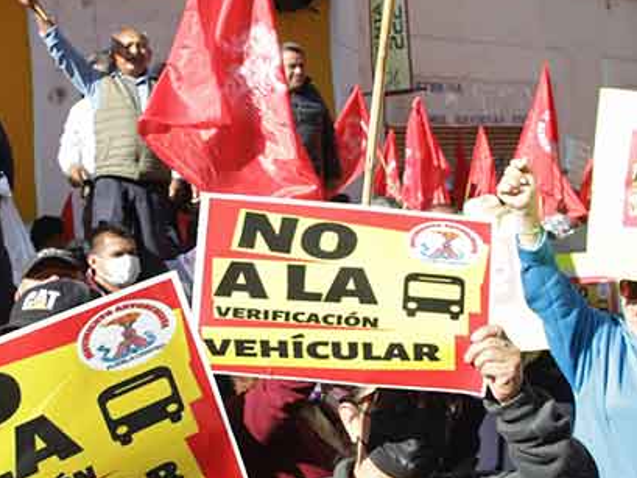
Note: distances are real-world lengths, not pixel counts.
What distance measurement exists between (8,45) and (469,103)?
20.2ft

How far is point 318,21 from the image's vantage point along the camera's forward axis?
532 inches

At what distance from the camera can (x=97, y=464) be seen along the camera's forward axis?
219 centimetres

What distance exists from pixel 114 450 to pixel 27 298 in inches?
32.4

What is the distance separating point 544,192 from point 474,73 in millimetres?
6904

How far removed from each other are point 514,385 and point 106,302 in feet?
2.93

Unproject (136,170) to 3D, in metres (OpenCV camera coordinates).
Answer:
(-0.92, -0.35, 6.85)

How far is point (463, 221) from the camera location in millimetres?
2975

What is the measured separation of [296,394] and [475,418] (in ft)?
2.61

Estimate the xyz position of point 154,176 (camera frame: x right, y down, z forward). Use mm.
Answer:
(-838, -318, 6935)

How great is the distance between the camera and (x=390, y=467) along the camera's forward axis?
283 cm

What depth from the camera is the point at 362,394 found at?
2994 mm

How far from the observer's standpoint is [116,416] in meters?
2.22

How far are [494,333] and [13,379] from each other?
3.42ft

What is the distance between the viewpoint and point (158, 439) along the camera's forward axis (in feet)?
7.39

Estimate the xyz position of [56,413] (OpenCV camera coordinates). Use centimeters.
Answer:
(-42, 28, 216)

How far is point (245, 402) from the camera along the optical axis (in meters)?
3.82

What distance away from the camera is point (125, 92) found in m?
6.85
